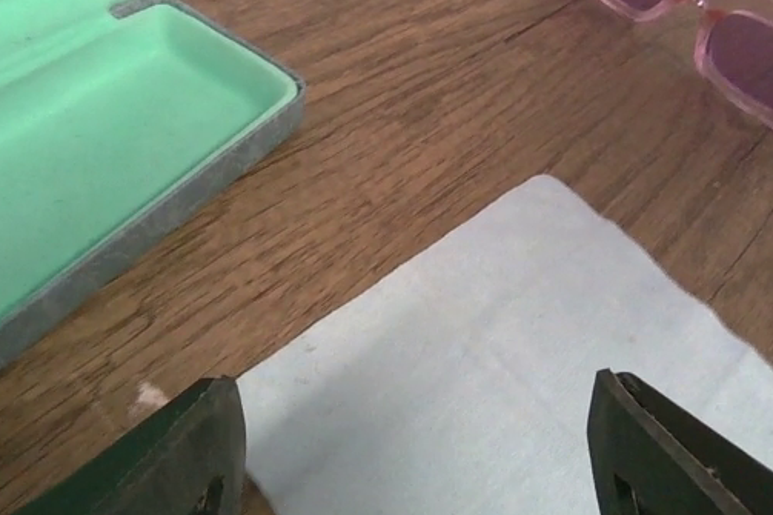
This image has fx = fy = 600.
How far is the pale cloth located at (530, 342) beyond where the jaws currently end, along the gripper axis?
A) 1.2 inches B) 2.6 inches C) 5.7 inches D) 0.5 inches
B) 2.6 inches
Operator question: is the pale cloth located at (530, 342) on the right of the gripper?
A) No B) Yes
B) Yes
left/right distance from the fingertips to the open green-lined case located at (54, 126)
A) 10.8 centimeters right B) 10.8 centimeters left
B) 10.8 centimeters left
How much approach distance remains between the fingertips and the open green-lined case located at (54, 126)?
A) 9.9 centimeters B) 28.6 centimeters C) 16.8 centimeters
A) 9.9 centimeters
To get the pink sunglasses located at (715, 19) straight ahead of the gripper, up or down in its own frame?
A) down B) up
B) up
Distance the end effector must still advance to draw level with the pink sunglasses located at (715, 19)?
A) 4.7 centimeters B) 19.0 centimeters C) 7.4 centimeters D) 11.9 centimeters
B) 19.0 centimeters
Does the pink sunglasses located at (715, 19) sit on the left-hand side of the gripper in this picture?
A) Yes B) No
B) No
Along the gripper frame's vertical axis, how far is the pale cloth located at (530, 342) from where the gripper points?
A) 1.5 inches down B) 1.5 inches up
A) 1.5 inches down
